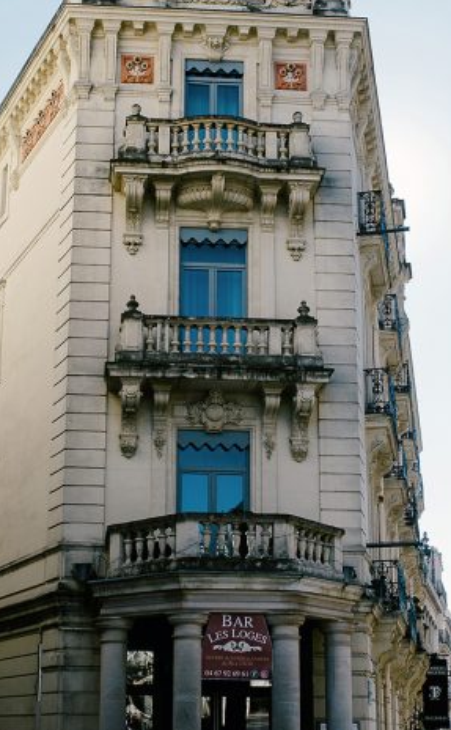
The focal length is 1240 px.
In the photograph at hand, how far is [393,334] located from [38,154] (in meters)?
11.8

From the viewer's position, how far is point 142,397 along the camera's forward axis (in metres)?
25.2

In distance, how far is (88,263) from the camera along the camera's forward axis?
26.3 m

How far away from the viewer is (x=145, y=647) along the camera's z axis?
25.4 meters

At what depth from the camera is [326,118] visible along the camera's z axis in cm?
2756

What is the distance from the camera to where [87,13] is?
27.2 meters

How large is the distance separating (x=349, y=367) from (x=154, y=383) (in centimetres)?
416

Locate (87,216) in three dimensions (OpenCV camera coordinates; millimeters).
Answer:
(-2976, -3196, 26616)

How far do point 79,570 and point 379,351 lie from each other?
1355cm

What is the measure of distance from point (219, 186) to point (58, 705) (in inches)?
429

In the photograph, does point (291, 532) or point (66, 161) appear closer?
point (291, 532)

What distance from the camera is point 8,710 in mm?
27059

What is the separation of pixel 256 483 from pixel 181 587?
3.39 metres

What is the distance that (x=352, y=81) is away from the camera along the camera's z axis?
2814 cm

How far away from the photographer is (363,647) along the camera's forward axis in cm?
2497

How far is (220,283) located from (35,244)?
5.45m

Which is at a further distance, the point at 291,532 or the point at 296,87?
the point at 296,87

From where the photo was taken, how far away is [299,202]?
2620 cm

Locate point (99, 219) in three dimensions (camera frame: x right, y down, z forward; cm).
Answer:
(-270, -313, 2660)

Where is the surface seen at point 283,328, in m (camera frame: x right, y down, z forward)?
(1.19, -0.76, 25.42)
